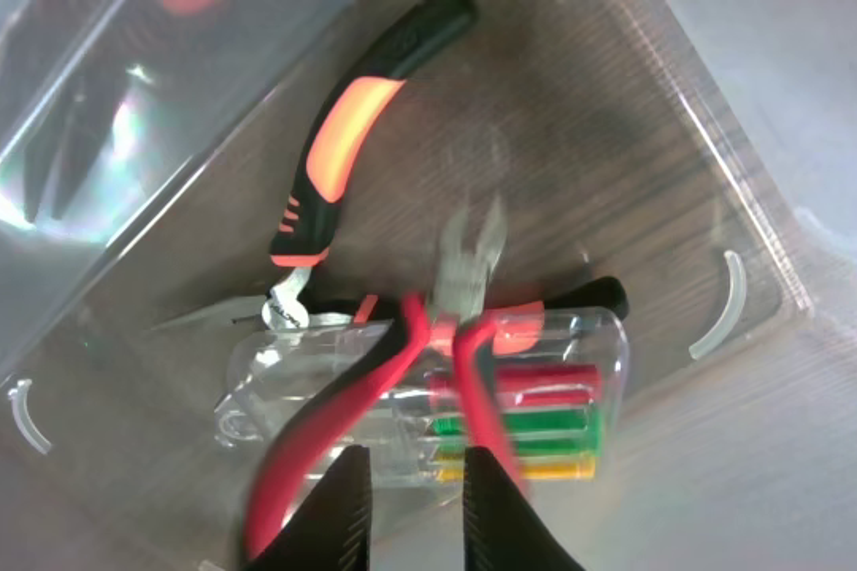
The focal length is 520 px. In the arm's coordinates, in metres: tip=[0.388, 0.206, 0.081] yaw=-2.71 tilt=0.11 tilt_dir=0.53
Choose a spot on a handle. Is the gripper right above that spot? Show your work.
Handle: at (397, 48)
Going straight down, the gripper lands at: (443, 282)
Error right in the image ≈ -0.013 m
Error up in the image ≈ 0.071 m
Image right, in the arm's axes = (cos(yaw), sin(yaw)) = (cos(-2.71), sin(-2.71)) = (-0.908, -0.418)
Image up, in the arm's axes = (-sin(yaw), cos(yaw)) = (0.418, -0.908)
Move = error right × image right + error up × image up = -0.013 × (-0.908, -0.418) + 0.071 × (0.418, -0.908) = (0.041, -0.059) m
Target = tip + move = (0.388, 0.206) + (0.041, -0.059) = (0.429, 0.147) m
Length of the move = √(0.041² + (-0.059)²) = 0.072 m
Lined up (within 0.02 m)? 0.072 ≥ 0.02, so no
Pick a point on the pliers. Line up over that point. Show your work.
Pliers: at (408, 332)
Going straight down, the gripper lands at: (443, 282)
Error right in the image ≈ -0.010 m
Error up in the image ≈ -0.012 m
Image right, in the arm's axes = (cos(yaw), sin(yaw)) = (cos(-2.71), sin(-2.71)) = (-0.908, -0.418)
Image up, in the arm's axes = (-sin(yaw), cos(yaw)) = (0.418, -0.908)
Move = error right × image right + error up × image up = -0.010 × (-0.908, -0.418) + (-0.012) × (0.418, -0.908) = (0.004, 0.015) m
Target = tip + move = (0.388, 0.206) + (0.004, 0.015) = (0.392, 0.221) m
Length of the move = √(0.004² + 0.015²) = 0.016 m
Already lined up (within 0.02 m)? 0.016 < 0.02, so yes
